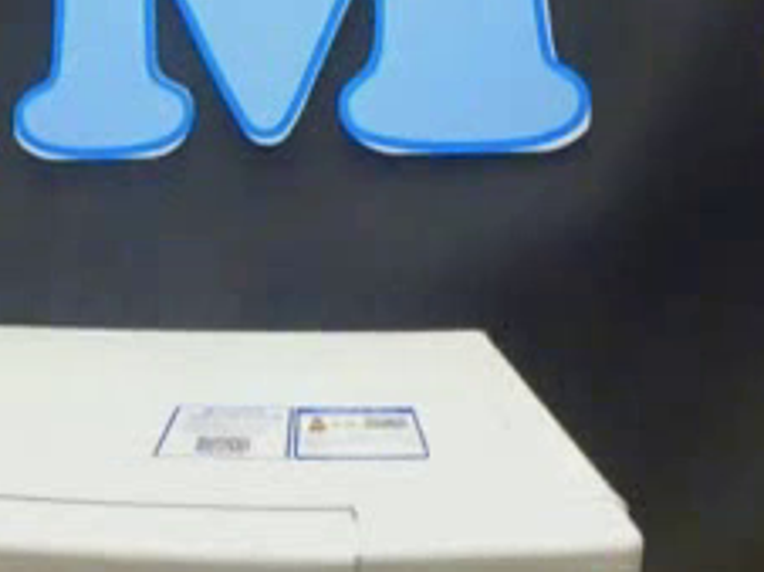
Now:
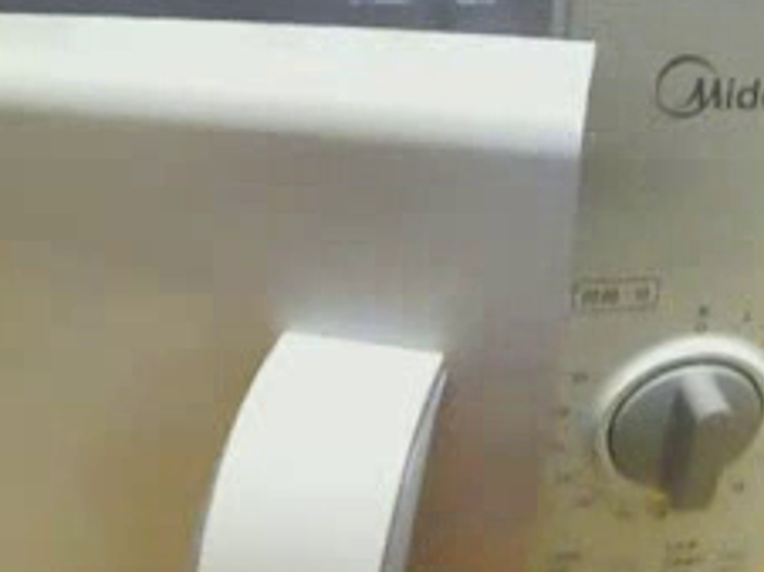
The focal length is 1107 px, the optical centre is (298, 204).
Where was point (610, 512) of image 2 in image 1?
out of view
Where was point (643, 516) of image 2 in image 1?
out of view
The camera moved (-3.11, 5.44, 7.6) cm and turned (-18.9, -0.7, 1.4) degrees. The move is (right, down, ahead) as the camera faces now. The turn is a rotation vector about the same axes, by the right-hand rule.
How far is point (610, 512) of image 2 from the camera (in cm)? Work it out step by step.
Match in image 1: out of view, so can't triangulate
Depth: about 24.6 cm
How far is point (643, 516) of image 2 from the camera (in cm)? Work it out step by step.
Match in image 1: out of view, so can't triangulate
Depth: about 24.7 cm
